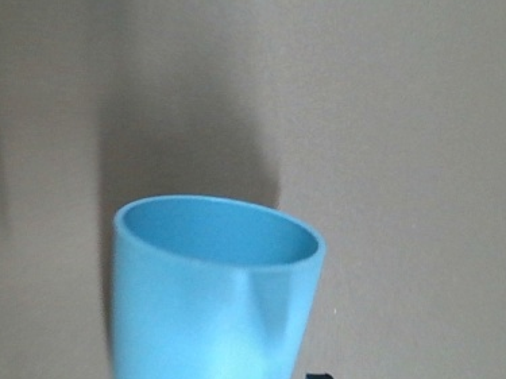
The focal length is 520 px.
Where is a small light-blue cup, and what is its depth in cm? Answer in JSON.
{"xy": [215, 277], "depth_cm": 15.0}
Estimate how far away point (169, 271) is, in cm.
15.2
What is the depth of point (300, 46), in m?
0.215
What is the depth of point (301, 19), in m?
0.213
